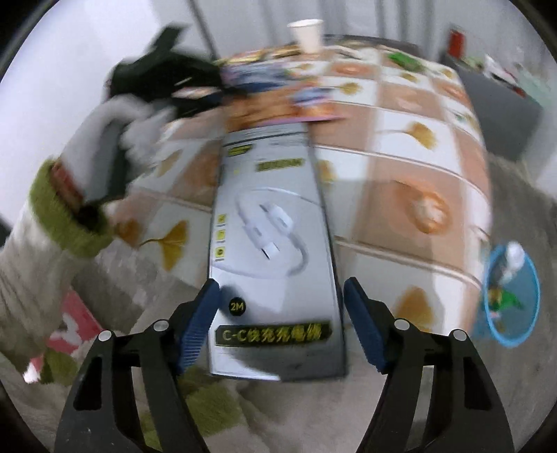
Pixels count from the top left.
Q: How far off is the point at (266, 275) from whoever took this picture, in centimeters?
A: approx. 12.3cm
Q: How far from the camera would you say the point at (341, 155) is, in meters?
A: approx. 0.174m
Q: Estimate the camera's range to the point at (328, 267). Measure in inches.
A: approx. 4.7in
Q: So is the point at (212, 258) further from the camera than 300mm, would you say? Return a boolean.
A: false
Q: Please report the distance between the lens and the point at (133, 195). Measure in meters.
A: approx. 0.219m
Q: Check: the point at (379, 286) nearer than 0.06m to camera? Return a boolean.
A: false
